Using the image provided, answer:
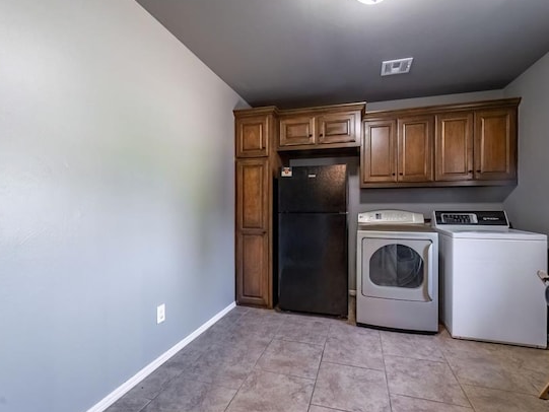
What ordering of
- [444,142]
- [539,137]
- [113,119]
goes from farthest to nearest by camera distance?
[444,142]
[539,137]
[113,119]

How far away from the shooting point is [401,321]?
2339mm

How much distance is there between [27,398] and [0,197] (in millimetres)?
859

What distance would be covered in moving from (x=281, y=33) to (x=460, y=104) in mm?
1946

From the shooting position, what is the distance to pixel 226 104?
2.78 m

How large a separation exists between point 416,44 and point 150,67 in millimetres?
1955

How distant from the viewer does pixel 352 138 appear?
2782mm

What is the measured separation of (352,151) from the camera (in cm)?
309

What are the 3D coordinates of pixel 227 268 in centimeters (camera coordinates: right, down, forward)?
(-49, 66, 280)

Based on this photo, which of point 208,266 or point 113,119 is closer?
point 113,119

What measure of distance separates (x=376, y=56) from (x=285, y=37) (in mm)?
801

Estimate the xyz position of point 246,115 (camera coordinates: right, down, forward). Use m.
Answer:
(-0.31, -0.99, 2.92)

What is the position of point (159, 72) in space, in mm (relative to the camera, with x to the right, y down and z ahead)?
(-798, -931, 1886)

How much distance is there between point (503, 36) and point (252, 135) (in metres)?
2.21

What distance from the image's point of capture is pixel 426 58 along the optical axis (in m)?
2.21

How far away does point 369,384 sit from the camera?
1.65 meters

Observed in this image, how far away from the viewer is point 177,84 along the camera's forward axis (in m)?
2.05

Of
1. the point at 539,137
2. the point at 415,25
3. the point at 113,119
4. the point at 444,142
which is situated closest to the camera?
the point at 113,119

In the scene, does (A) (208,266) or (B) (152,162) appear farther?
(A) (208,266)

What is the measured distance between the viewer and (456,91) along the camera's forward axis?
2845 mm

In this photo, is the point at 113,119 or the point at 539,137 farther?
the point at 539,137

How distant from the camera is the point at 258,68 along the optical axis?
2.43m

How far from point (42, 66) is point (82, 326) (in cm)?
124
